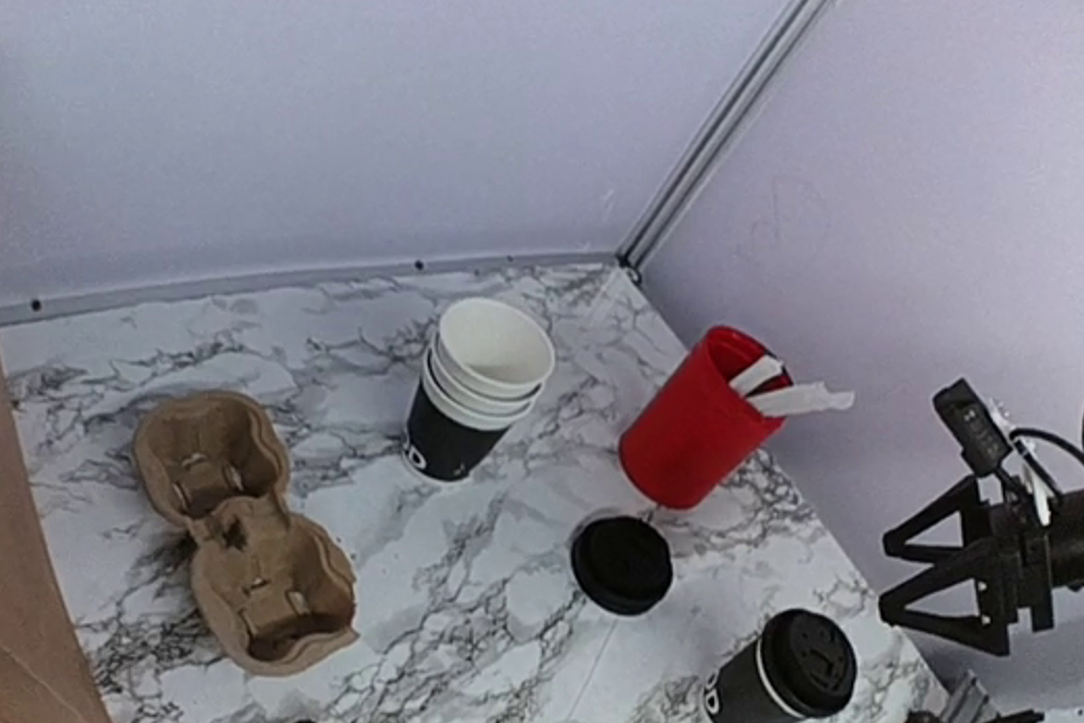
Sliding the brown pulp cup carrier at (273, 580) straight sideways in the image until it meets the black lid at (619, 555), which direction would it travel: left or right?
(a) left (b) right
(b) right
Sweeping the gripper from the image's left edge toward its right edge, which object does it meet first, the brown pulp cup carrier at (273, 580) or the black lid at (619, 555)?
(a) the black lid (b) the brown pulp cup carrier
(b) the brown pulp cup carrier
